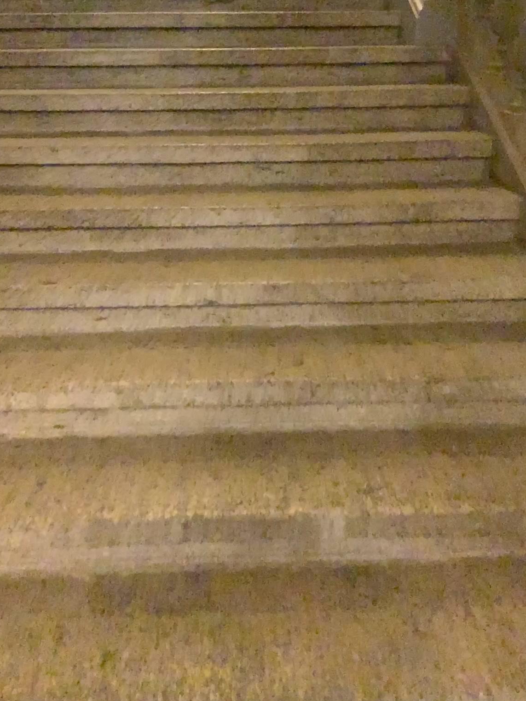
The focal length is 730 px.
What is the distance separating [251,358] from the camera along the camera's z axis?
197cm

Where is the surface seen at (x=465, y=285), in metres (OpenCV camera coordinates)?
(0.59, -0.19, 2.12)

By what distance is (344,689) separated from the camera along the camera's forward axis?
137 centimetres

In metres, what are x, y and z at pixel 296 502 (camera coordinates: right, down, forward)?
(0.07, 0.34, 1.64)

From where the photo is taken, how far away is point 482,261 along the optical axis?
7.16 ft

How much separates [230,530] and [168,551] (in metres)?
0.14

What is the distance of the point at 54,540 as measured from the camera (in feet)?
5.22

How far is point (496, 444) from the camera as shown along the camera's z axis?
186 cm

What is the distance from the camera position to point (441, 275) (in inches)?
84.8

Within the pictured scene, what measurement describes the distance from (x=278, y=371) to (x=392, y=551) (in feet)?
1.73

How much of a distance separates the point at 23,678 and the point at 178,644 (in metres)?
0.29

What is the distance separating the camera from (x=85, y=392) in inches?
72.7

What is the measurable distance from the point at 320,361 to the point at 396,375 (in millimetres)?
199

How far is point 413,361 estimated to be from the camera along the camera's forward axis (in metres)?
1.92

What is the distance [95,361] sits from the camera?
1.96 metres

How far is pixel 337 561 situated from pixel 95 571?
53 centimetres

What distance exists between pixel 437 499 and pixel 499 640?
31 cm

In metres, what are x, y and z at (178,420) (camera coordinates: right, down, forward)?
(-0.21, 0.18, 1.85)
